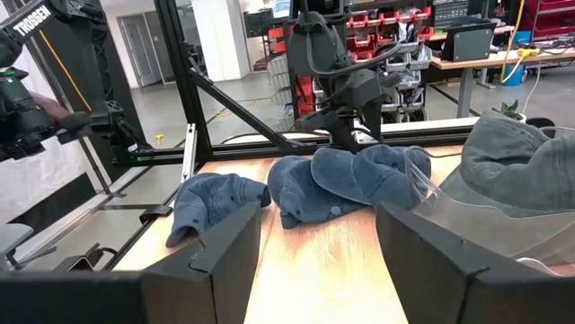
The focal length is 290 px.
When you look at this photo, can you tell me which of the two, point <75, 59> or point <402, 266>, is positioned farther away from the camera that took it?
point <75, 59>

I'd like to know which is nearer the camera: point <87, 196> or point <290, 186>.
point <290, 186>

depth of point <212, 31>
In millimetres, please. Leave out the unit.
5036

Camera distance of point <445, 224>, in millimetres? Leave out the unit.
338

How distant is point <87, 196> from point <141, 295>, in millimetres? Leave out the unit.
2928

How far back from the lens is point <141, 295>, in millimetres? Leave out the unit.
37

